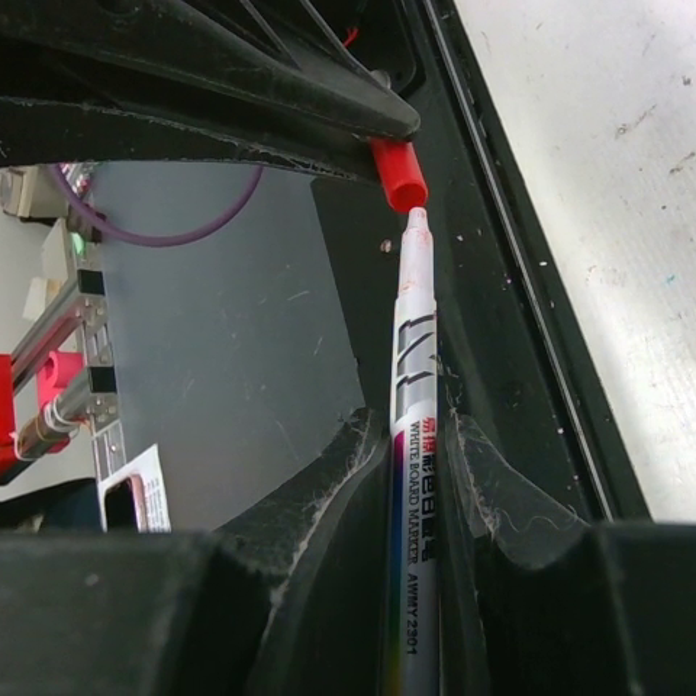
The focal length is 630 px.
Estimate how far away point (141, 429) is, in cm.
64.6
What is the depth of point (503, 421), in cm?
35.0
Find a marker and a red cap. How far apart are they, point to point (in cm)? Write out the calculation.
Marker: at (409, 660), depth ≈ 10.3 cm
Red cap: at (396, 163), depth ≈ 17.1 cm
Offset across the image ≈ 10.2 cm
Depth offset = 17.1 - 10.3 = 6.8 cm
Total distance = sqrt(offset across the image^2 + depth offset^2) = sqrt(10.2^2 + 6.8^2) = 12.3 cm
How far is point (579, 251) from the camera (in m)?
0.33
